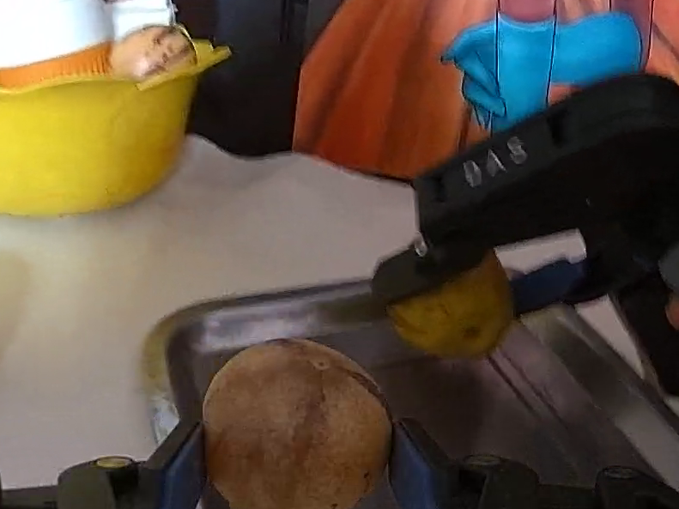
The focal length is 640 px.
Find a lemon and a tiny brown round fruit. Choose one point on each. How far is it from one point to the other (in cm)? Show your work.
Lemon: at (460, 318), depth ≈ 23.5 cm
Tiny brown round fruit: at (298, 422), depth ≈ 13.2 cm
Difference in the image plane ≈ 6.3 cm
Depth difference = 23.5 - 13.2 = 10.3 cm
Distance = √(difference in the image plane² + depth difference²) = √(6.3² + 10.3²) = 12.1 cm
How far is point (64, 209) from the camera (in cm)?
35.6
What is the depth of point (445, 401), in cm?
25.8
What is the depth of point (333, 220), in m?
0.411
